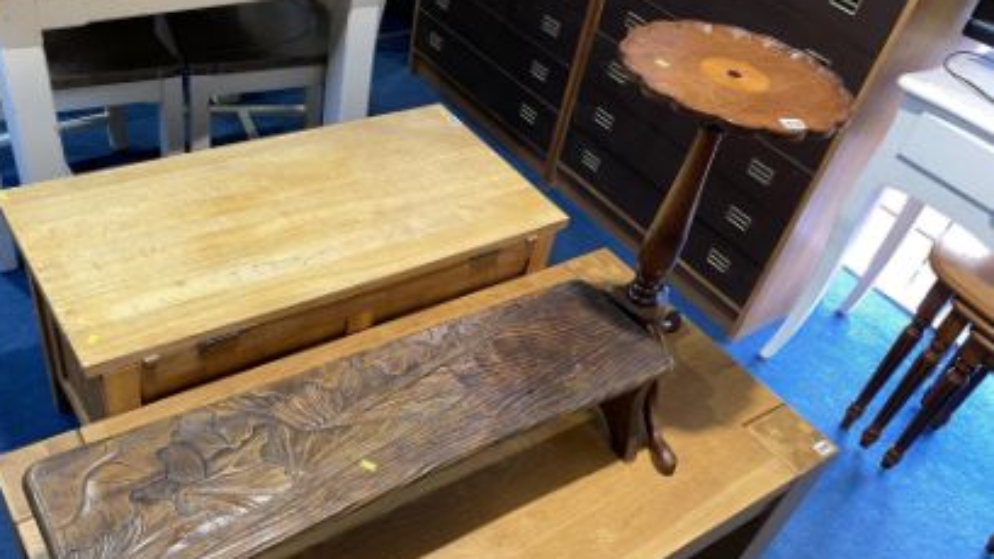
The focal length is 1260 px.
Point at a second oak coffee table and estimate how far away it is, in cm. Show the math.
Location: (266, 251)
Opposite edges: (37, 305), (538, 193)
Size in the image = sqrt((538 - 37)^2 + (305 - 193)^2) = 513 px
Physical size ≈ 83.7 cm
Depth = focal length * physical size / size in the image = 1260 * 83.7 / 513 = 205.6 cm
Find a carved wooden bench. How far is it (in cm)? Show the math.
Location: (331, 448)
Opposite edges: (49, 550), (647, 331)
Size in the image = sqrt((647 - 49)^2 + (550 - 331)^2) = 637 px
Physical size ≈ 86.0 cm
Depth = focal length * physical size / size in the image = 1260 * 86.0 / 637 = 170.1 cm
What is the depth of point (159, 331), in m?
1.87
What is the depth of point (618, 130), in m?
2.91
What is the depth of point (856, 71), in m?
2.35
